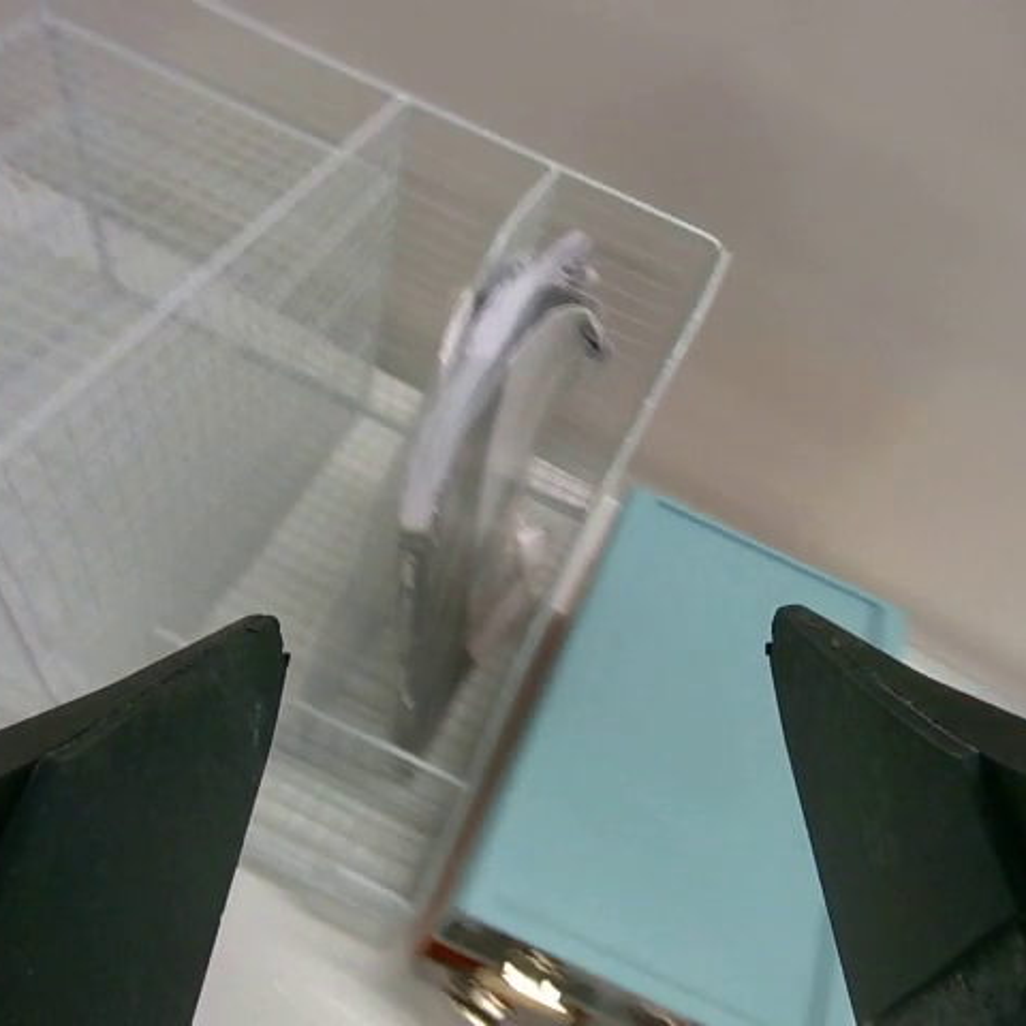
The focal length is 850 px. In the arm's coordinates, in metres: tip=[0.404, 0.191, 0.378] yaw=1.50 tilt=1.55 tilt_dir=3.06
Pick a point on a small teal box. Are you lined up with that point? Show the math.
Small teal box: pixel (644, 853)
Going straight down, the gripper lands at: (371, 987)
Offset right in the picture ≈ 0.096 m
Offset up in the picture ≈ 0.029 m
Picture right, in the arm's axes = (cos(yaw), sin(yaw)) = (cos(1.50), sin(1.50)) = (0.071, 0.997)
Picture up, in the arm's axes = (-sin(yaw), cos(yaw)) = (-0.997, 0.071)
Move = offset right × picture right + offset up × picture up = 0.096 × (0.071, 0.997) + 0.029 × (-0.997, 0.071) = (-0.022, 0.098) m
New position = tip + move = (0.404, 0.191) + (-0.022, 0.098) = (0.382, 0.289) m
Length of the move = √((-0.022)² + 0.098²) = 0.100 m
Lined up (within 0.02 m)? 0.100 ≥ 0.02, so no
